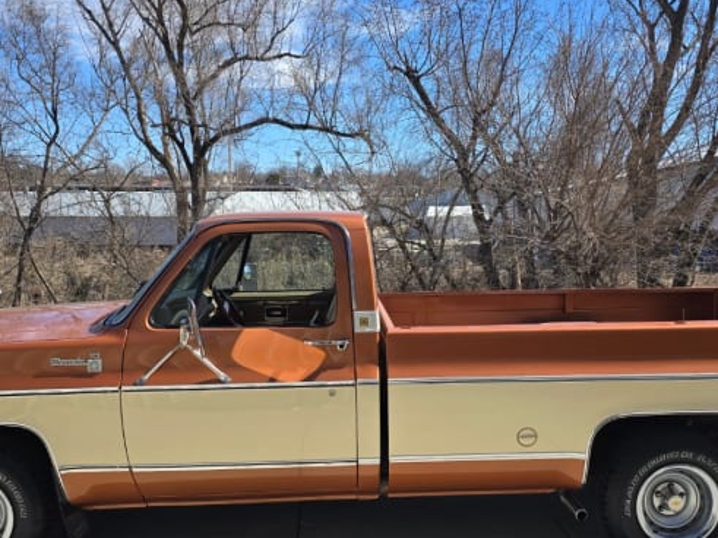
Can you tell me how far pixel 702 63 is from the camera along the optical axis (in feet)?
39.5

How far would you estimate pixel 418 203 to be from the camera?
12217 mm

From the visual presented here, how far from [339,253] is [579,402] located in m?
1.40

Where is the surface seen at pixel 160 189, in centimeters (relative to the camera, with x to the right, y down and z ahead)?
(-383, -153, 1513)

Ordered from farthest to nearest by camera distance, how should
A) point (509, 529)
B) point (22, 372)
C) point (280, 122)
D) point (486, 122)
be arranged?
point (280, 122), point (486, 122), point (509, 529), point (22, 372)

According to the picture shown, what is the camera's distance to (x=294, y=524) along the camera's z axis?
15.5 feet

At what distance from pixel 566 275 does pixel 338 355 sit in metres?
7.80

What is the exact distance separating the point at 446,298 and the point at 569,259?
5.86m

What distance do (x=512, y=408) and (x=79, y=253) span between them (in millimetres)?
12722

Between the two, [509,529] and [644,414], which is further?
[509,529]

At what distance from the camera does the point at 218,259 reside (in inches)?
169

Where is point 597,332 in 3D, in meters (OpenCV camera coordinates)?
(1.18, 0.32, 3.84)

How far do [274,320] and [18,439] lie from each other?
1.50 m

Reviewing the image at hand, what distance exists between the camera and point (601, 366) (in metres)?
3.84

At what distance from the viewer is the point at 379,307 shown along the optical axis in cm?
414

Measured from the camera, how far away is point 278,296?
506 centimetres

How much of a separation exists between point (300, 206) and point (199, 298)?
871cm

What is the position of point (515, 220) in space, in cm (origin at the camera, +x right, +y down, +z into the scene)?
(228, -71, 1130)

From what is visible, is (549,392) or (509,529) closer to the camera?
(549,392)

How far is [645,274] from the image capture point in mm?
11200

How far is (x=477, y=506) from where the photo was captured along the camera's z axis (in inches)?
198

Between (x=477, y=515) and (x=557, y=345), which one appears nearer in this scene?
(x=557, y=345)

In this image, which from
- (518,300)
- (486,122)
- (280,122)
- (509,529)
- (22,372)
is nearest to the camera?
(22,372)
